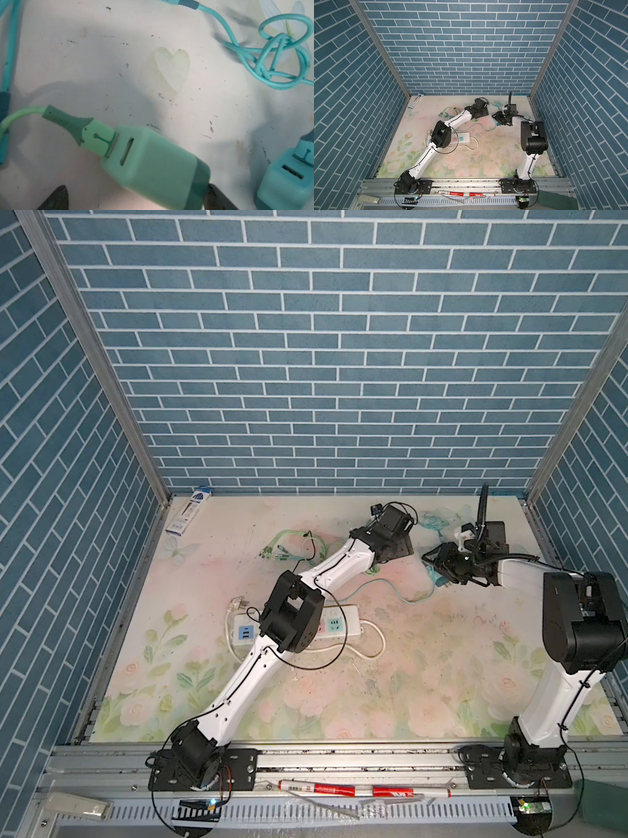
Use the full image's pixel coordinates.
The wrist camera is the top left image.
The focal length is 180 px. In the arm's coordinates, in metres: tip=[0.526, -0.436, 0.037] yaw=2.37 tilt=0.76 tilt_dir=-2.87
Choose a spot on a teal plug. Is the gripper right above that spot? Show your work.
Teal plug: at (291, 188)
Going straight down, the gripper lands at: (119, 182)
Error right in the picture ≈ 0.113 m
Error up in the picture ≈ -0.009 m
Picture right, in the arm's axes = (cos(yaw), sin(yaw)) = (cos(2.37), sin(2.37)) = (-0.717, 0.697)
Picture up, in the arm's axes = (-sin(yaw), cos(yaw)) = (-0.697, -0.717)
Move = error right × picture right + error up × picture up = 0.113 × (-0.717, 0.697) + (-0.009) × (-0.697, -0.717) = (-0.075, 0.085) m
Goal = tip + move = (0.526, -0.436) + (-0.075, 0.085) = (0.451, -0.351) m
Length of the move = √((-0.075)² + 0.085²) = 0.113 m
Lined up (within 0.02 m)? 0.113 ≥ 0.02, so no
